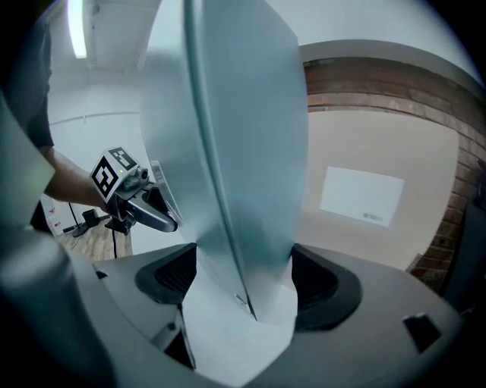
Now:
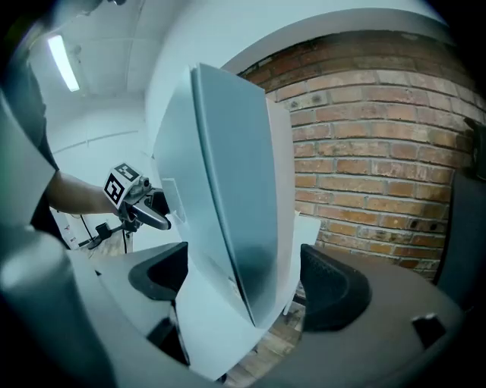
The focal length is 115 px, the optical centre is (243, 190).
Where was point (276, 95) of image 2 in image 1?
[336, 97]
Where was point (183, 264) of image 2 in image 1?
on the gripper
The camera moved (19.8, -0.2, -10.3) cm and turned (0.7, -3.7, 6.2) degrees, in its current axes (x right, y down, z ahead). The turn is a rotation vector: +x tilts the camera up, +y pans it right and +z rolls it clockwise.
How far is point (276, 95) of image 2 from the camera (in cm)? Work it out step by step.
Same point in image 1: (336, 97)
Lens distortion: too large to triangulate
Depth ≈ 37.7 cm
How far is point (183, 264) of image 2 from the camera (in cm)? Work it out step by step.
Same point in image 1: it moves with the camera, so can't triangulate
Depth ≈ 8.2 cm
